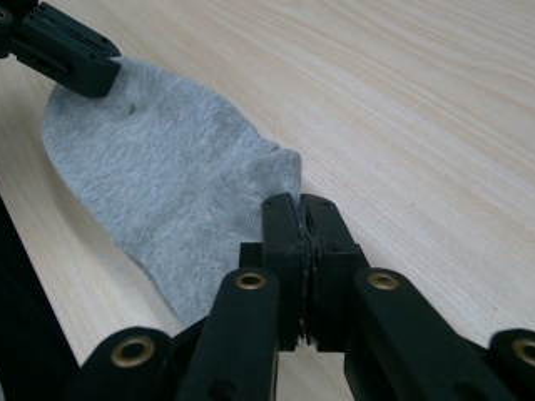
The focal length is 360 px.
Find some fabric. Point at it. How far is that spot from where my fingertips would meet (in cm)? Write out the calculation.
Where the fingertips would meet: pixel (292, 221), depth ≈ 11.2 cm
Fabric: pixel (166, 162), depth ≈ 16.9 cm
Ahead = object depth − fingertip depth = 16.9 − 11.2 = 5.7 cm
Right of the fingertips ≈ -5.4 cm
Down from the fingertips ≈ -2.4 cm
Total distance = √(ahead² + right² + down²) = √(5.7² + (-5.4)² + (-2.4)²) = 8.2 cm
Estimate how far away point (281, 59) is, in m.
0.241
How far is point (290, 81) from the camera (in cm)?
22.9
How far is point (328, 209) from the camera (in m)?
0.095
